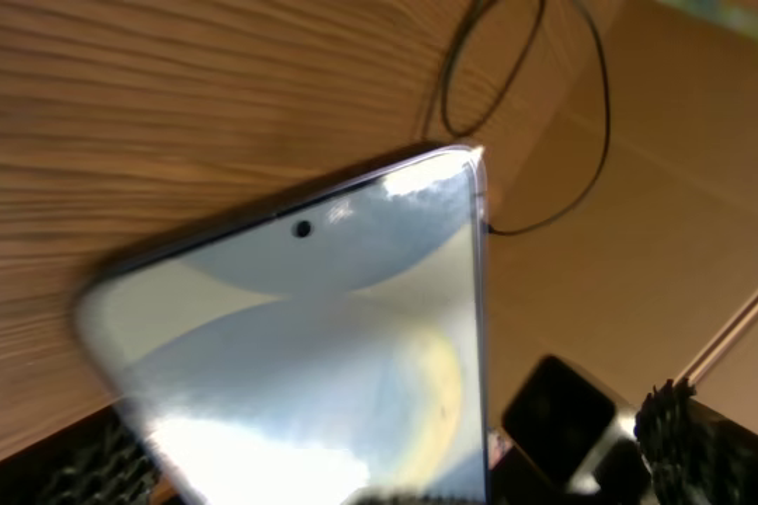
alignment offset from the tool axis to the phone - 1.9cm left, 2.2cm up
